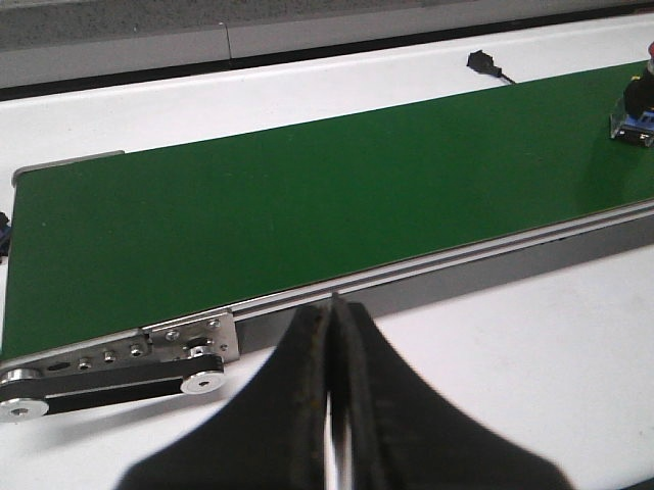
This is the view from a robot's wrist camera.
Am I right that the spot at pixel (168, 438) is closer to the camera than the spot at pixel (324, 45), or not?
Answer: yes
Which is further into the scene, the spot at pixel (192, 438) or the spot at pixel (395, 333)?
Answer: the spot at pixel (395, 333)
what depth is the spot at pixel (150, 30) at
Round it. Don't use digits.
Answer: fifty-one centimetres
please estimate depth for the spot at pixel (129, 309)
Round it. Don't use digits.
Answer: thirty centimetres
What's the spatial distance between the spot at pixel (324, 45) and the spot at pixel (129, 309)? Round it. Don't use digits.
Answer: forty centimetres
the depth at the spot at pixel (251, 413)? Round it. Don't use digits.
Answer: seven centimetres
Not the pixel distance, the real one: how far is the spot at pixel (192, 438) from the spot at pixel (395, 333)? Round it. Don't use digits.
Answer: thirty-two centimetres
